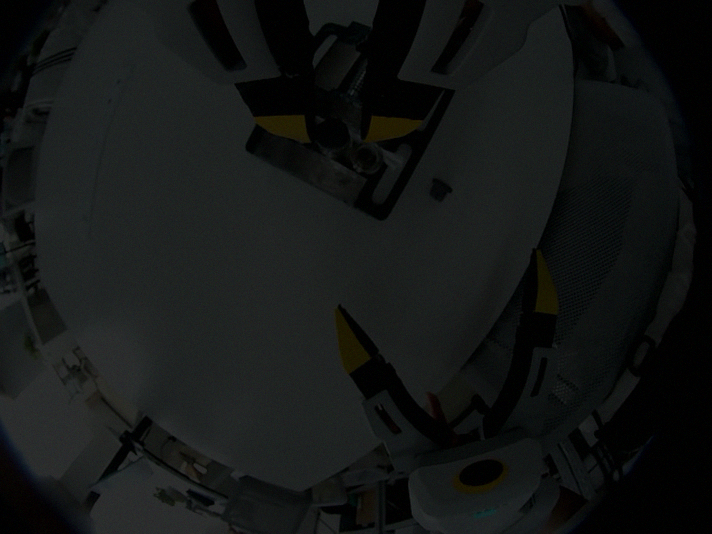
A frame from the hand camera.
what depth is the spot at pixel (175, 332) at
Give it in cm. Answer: 24.6 cm
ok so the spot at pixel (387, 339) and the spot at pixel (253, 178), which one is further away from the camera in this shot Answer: the spot at pixel (387, 339)
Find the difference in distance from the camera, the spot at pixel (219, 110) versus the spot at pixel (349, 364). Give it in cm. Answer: 2.9 cm
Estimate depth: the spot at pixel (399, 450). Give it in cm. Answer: 11.2 cm
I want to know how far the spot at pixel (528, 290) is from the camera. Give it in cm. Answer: 13.0 cm
